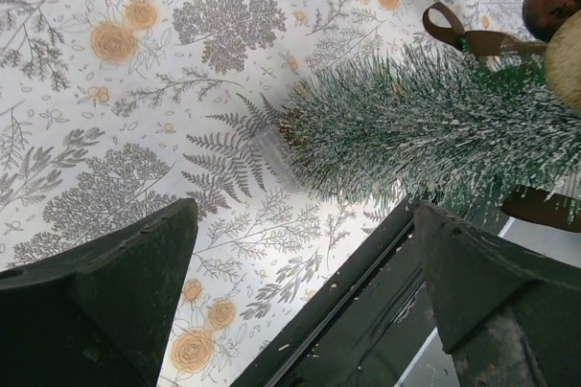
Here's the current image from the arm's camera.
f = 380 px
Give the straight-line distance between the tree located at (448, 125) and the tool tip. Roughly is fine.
From the fingertips, the distance to the tree located at (448, 125) comes to 12 centimeters.
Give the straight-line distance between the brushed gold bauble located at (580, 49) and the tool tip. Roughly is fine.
From the fingertips, the distance to the brushed gold bauble located at (580, 49) comes to 11 centimeters.
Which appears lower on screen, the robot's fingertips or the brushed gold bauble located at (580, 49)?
In the 2D image, the robot's fingertips appear lower than the brushed gold bauble located at (580, 49).
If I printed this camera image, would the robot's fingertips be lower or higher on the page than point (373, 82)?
In the camera image, the robot's fingertips appear lower than point (373, 82).
